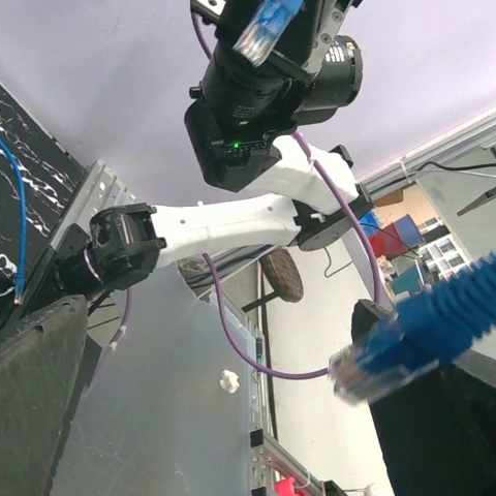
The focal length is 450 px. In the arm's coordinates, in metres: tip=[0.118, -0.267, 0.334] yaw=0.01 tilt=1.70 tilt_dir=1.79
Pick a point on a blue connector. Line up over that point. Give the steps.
Blue connector: at (416, 340)
Where the gripper would land: left of the image
Offset right in the image: about 0.001 m
Offset up in the image: about -0.042 m
Image right, in the arm's axes = (cos(yaw), sin(yaw)) = (cos(0.01), sin(0.01)) = (1.000, 0.010)
Image up, in the arm's axes = (-sin(yaw), cos(yaw)) = (-0.010, 1.000)
Move = offset right * image right + offset up * image up = 0.001 * (1.000, 0.010) + (-0.042) * (-0.010, 1.000) = (0.001, -0.042) m
Target = tip + move = (0.118, -0.267) + (0.001, -0.042) = (0.119, -0.309) m
Distance to move = sqrt(0.001^2 + (-0.042)^2) = 0.042 m
Lined up before moving (within 0.02 m)? 0.042 >= 0.02, so no
